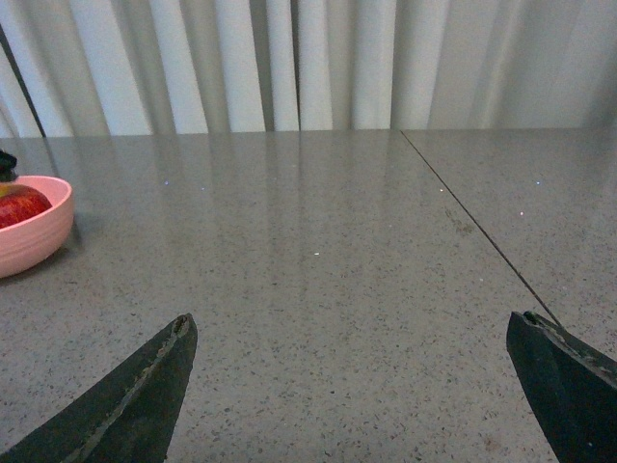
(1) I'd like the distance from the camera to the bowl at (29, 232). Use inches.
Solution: Estimated at 11.5 in.
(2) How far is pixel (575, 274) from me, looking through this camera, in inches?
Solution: Approximately 12.7 in.
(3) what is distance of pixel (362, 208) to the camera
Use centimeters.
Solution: Around 42.9 cm.
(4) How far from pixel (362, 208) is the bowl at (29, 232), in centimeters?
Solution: Straight line: 30.8 cm.
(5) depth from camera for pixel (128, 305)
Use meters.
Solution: Estimated at 0.290 m.
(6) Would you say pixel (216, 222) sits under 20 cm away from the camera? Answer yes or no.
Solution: No
